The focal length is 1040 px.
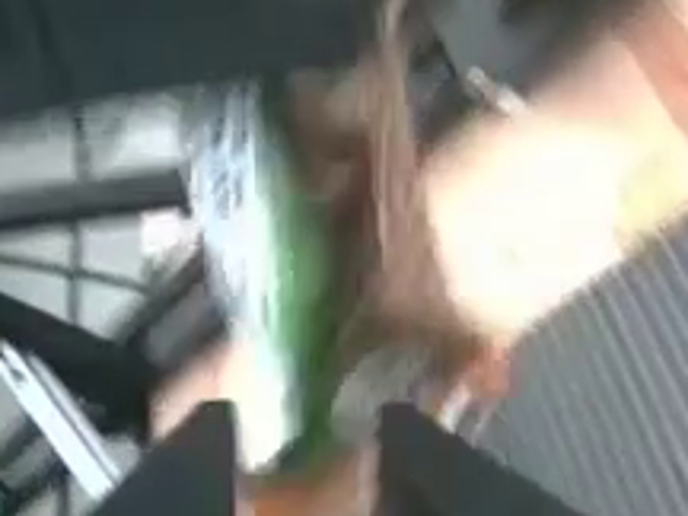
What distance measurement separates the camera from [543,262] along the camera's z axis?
0.470 meters

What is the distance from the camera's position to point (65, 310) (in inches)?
25.23

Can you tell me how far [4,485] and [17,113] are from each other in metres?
0.703

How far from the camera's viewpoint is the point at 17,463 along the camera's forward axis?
76.0cm

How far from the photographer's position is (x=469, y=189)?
0.528 meters

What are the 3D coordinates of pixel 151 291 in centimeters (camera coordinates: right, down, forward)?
(-13.3, 2.3, 70.2)

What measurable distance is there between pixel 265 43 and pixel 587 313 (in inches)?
14.09

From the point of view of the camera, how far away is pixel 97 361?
0.649 metres

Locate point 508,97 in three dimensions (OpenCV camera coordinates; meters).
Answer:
(0.078, -0.079, 0.526)

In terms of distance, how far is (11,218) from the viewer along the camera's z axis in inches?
21.68

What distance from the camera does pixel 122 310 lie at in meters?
0.693

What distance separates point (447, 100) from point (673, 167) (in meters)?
0.143

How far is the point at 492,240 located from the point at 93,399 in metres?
0.289

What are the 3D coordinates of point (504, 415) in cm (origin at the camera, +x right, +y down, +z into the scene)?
(6.6, 6.7, 45.1)

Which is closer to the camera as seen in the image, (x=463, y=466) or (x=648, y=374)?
(x=463, y=466)

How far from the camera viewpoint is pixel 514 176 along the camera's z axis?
0.508 m

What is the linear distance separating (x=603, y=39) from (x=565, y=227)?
0.097 metres

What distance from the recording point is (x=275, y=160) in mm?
110

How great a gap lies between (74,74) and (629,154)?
38.1cm
